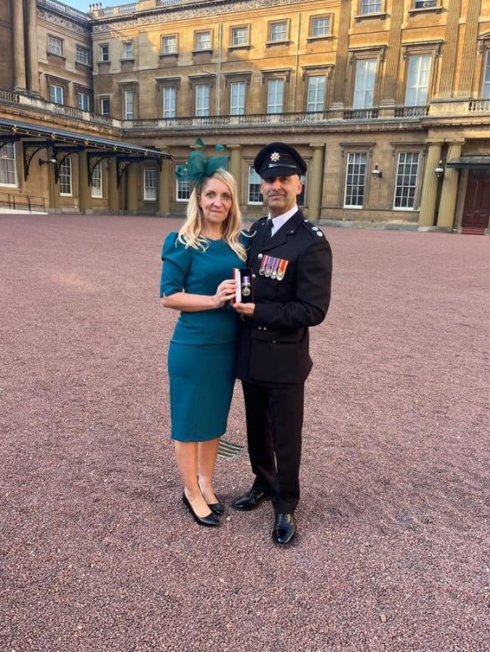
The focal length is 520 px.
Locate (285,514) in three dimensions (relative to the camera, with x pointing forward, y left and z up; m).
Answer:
(2.69, -0.21, -0.97)

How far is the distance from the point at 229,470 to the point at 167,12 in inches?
1683

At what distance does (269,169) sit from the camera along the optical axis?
95.0 inches

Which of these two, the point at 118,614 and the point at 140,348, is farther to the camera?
the point at 140,348

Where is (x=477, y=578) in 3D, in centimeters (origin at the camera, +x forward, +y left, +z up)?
(238, -106, -116)

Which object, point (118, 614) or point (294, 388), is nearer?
point (118, 614)

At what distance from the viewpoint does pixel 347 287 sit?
9.57 meters

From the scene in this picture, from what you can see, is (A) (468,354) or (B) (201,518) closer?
(B) (201,518)

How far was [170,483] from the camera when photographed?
3.13 m

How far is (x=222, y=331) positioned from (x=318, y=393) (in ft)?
7.22

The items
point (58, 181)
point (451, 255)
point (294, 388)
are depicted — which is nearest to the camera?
point (294, 388)

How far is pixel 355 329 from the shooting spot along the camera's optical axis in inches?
265

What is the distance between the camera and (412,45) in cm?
3055

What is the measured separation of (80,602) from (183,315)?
1.32 m

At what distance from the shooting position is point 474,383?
16.2 ft

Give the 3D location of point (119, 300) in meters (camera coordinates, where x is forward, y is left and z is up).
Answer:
(7.66, 1.83, 0.37)

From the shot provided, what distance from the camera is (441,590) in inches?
90.3

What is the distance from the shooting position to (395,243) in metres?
20.1

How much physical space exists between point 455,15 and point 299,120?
10.2 meters

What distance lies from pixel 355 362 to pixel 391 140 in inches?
1129

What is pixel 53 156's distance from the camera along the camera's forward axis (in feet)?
99.4

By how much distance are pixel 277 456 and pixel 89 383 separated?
242 cm

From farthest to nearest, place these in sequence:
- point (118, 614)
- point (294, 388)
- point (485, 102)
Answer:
point (485, 102) > point (294, 388) > point (118, 614)
